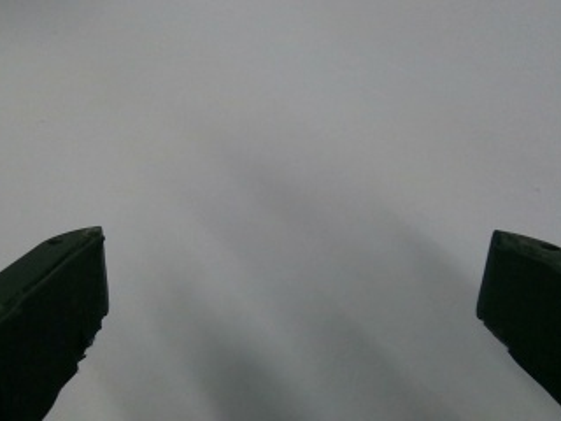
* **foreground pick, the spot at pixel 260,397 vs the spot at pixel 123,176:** The spot at pixel 260,397
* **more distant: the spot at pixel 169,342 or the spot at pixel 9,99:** The spot at pixel 9,99
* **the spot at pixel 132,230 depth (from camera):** 0.147 meters
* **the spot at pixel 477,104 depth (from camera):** 0.186 meters
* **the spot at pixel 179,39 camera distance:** 0.214 meters
